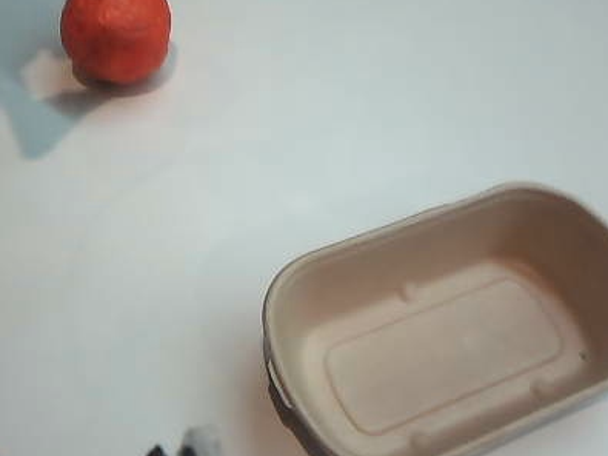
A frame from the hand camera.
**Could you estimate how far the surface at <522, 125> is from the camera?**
Approximately 47.4 cm

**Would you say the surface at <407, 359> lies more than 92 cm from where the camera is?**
No

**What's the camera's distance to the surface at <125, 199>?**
Approximately 42.8 cm

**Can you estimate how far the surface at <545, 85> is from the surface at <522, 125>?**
Approximately 4.3 cm

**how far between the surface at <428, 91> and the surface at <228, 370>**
Approximately 24.1 cm

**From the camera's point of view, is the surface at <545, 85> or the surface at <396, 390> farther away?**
The surface at <545, 85>

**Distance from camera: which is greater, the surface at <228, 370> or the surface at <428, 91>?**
The surface at <428, 91>

